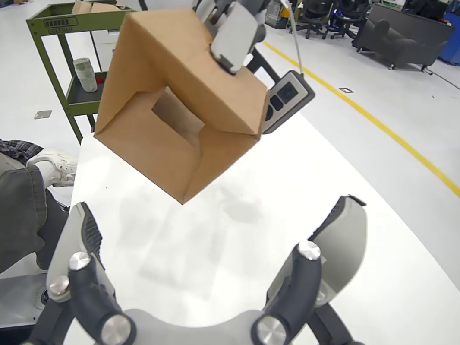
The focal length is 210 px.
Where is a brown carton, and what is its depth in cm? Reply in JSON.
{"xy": [180, 119], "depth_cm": 14.9}
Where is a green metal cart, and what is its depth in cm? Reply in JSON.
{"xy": [57, 19], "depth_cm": 60.3}
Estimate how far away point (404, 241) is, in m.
0.329
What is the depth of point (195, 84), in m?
0.100
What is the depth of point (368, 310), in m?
0.268
